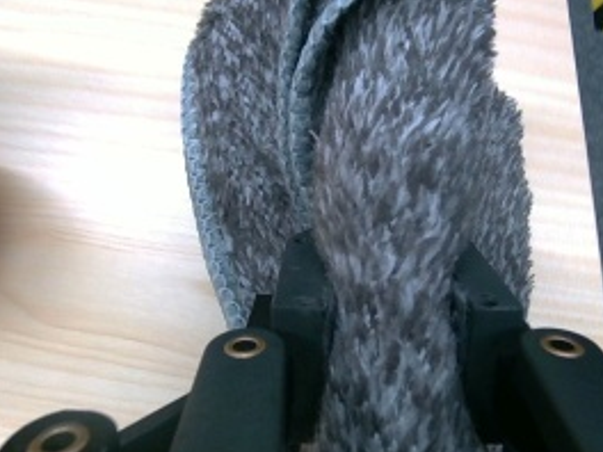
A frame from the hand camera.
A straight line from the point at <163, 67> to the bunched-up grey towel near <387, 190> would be 16 centimetres long.
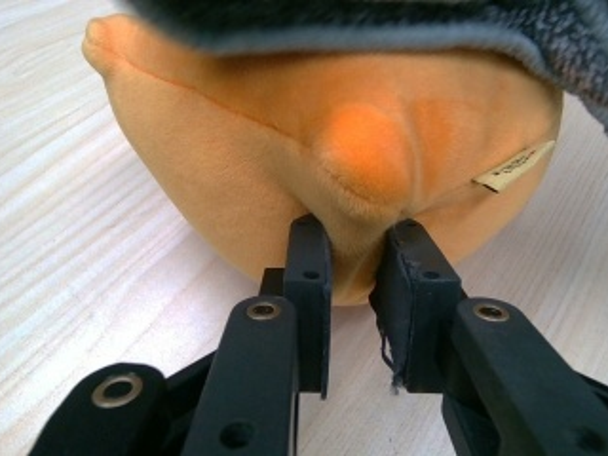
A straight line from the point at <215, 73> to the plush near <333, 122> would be 3 centimetres long.
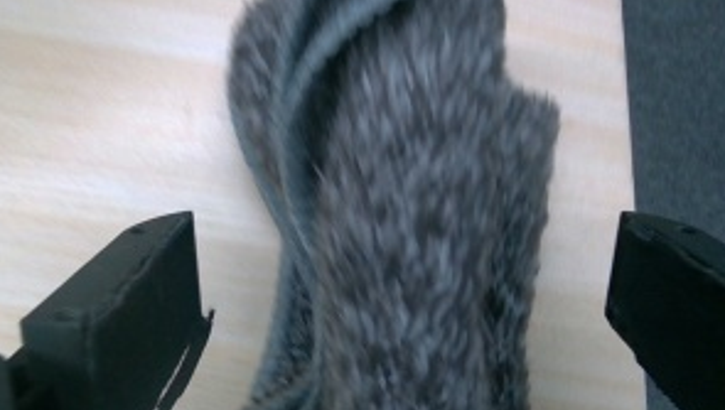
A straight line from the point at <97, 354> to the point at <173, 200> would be 9 centimetres long.
